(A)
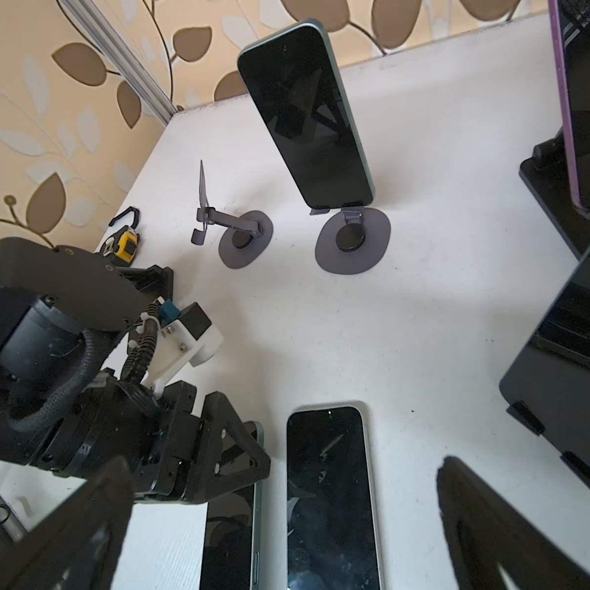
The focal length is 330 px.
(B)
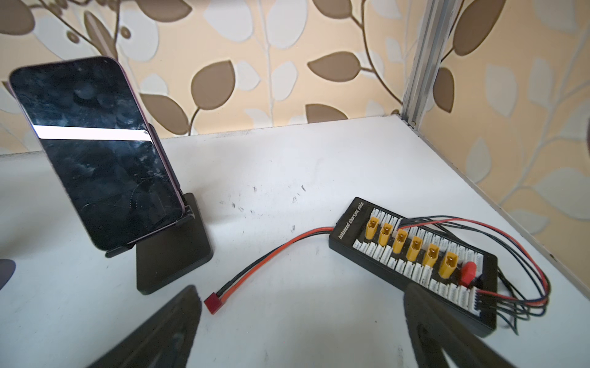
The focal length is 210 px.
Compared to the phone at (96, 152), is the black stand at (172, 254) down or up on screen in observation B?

down

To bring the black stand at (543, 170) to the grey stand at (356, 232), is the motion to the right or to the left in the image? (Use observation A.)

left

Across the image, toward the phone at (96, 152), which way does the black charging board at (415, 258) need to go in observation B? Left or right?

left

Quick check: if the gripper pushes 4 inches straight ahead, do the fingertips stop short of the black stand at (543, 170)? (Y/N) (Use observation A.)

Y.

